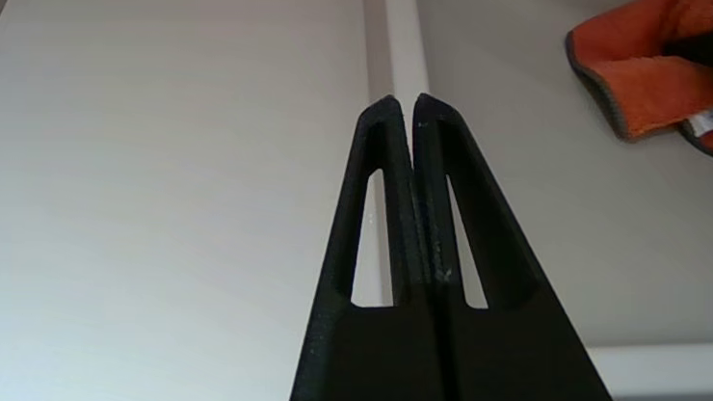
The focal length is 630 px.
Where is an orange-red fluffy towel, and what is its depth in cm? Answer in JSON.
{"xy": [656, 90], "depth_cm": 41.1}
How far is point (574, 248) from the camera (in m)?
0.369
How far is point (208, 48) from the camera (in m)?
0.386
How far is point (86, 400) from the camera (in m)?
0.251
